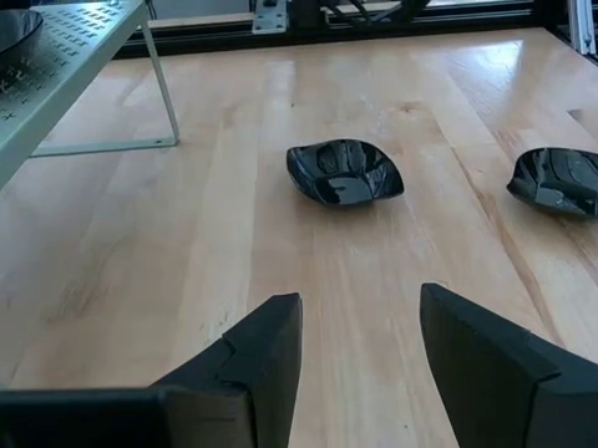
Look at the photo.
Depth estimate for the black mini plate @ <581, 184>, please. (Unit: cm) Roughly 30.0 centimetres.
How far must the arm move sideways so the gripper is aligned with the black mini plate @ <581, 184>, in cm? 18.5 centimetres to the right.
